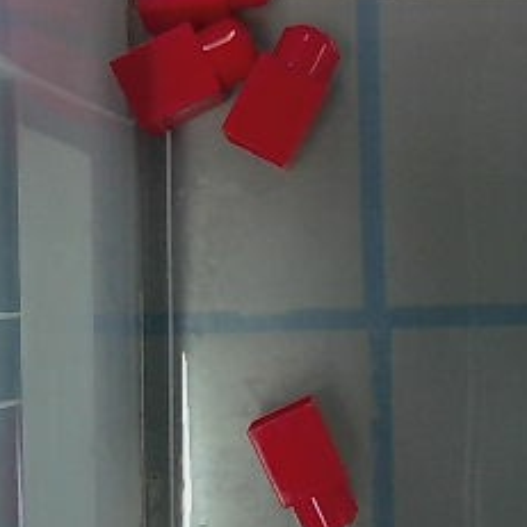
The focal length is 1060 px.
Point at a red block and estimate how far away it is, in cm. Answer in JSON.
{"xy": [309, 475], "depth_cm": 44.2}
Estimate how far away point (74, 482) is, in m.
0.390
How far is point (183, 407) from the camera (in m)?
0.479
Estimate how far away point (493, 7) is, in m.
0.462
